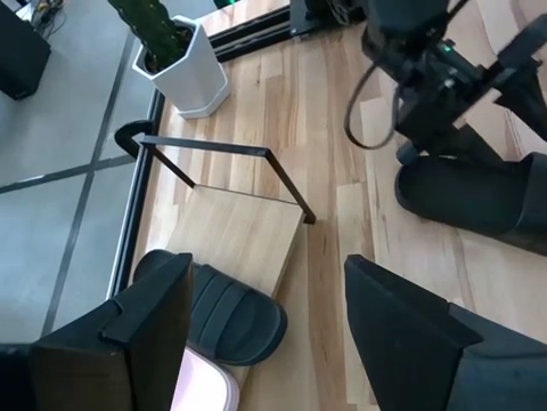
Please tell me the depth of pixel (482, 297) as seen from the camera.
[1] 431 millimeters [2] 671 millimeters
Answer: 1
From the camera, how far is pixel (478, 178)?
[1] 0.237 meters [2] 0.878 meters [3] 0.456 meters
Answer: 3
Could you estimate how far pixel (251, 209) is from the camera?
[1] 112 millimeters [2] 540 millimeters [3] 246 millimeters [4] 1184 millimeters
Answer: 2
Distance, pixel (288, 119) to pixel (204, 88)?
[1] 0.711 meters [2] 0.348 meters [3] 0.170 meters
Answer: 3
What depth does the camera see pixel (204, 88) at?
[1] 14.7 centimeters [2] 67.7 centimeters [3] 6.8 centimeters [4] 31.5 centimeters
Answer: 2
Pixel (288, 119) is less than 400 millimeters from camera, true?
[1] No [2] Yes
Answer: 1
